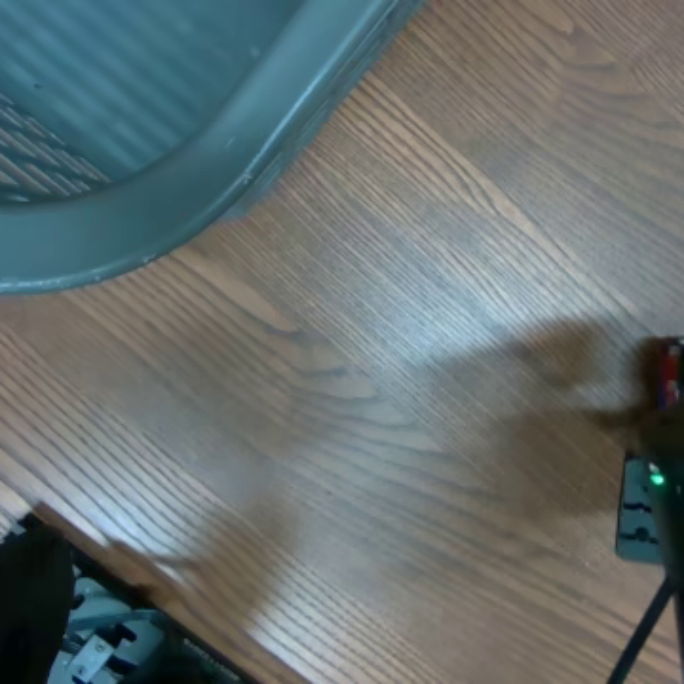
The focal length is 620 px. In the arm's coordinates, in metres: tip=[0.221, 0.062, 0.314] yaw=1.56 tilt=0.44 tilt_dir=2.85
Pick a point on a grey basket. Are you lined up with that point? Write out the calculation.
Grey basket: pixel (50, 132)
Going straight down, the gripper lands at: (319, 377)
Offset right in the image ≈ -0.171 m
Offset up in the image ≈ 0.155 m
Image right, in the arm's axes = (cos(yaw), sin(yaw)) = (cos(1.56), sin(1.56)) = (0.011, 1.000)
Image up, in the arm's axes = (-sin(yaw), cos(yaw)) = (-1.000, 0.011)
Move = offset right × image right + offset up × image up = -0.171 × (0.011, 1.000) + 0.155 × (-1.000, 0.011) = (-0.157, -0.169) m
Goal = tip + move = (0.221, 0.062) + (-0.157, -0.169) = (0.064, -0.107) m
Distance to move = √((-0.157)² + (-0.169)²) = 0.231 m
Lined up (within 0.02 m)? 0.231 ≥ 0.02, so no
